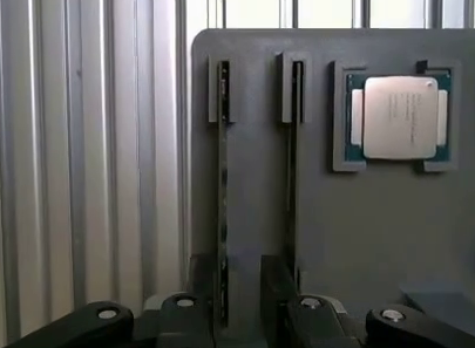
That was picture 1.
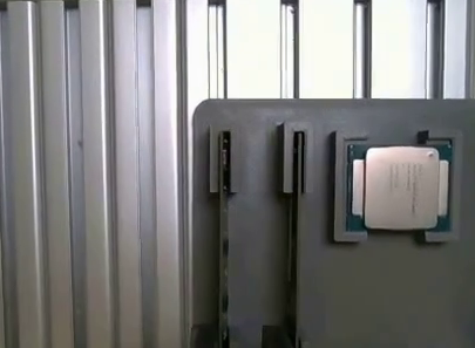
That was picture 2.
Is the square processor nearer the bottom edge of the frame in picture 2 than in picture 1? yes
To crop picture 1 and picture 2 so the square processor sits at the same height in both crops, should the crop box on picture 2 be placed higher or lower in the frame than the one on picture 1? lower
